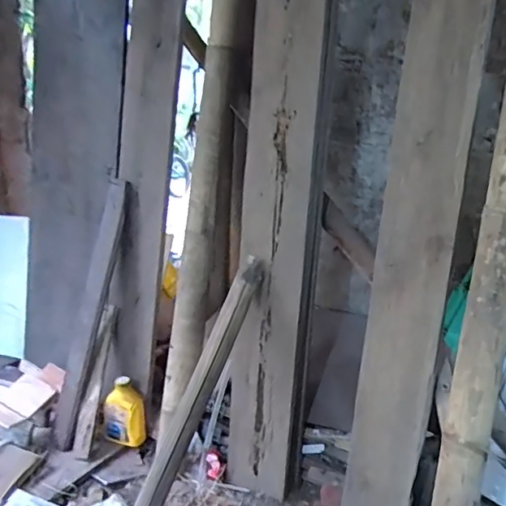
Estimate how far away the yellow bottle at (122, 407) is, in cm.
139.3
